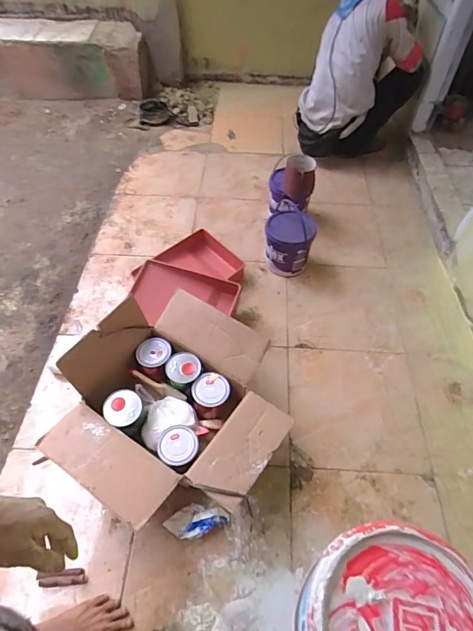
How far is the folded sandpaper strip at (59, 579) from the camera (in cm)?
95.4
